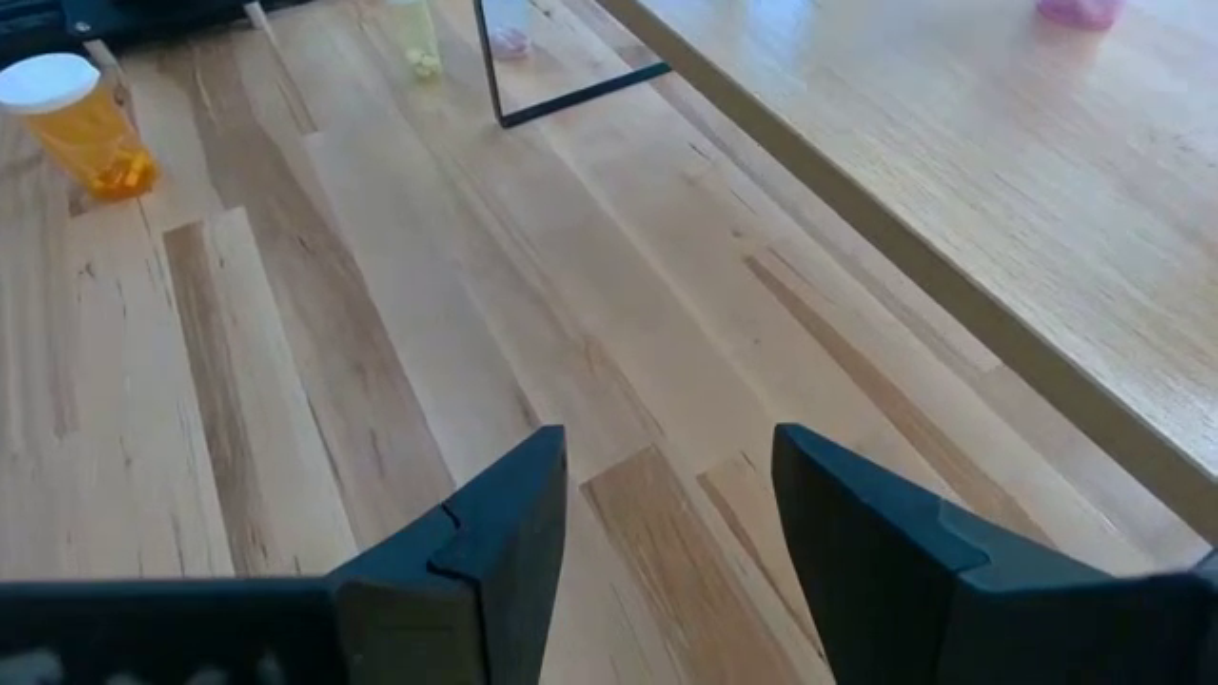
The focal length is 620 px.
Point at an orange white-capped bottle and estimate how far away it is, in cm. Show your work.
Location: (58, 96)
Edges: (49, 154), (111, 92)
Size in pixels = √((111 − 49)² + (154 − 92)²) = 88 px
Actual size ≈ 4.7 cm
Depth = focal length × actual size / size in pixels = 620 × 4.7 / 88 = 33.1 cm
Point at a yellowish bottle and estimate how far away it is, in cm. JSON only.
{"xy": [425, 40], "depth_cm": 42.5}
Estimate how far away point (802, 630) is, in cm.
22.5
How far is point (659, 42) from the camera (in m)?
0.194
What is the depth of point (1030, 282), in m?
0.128
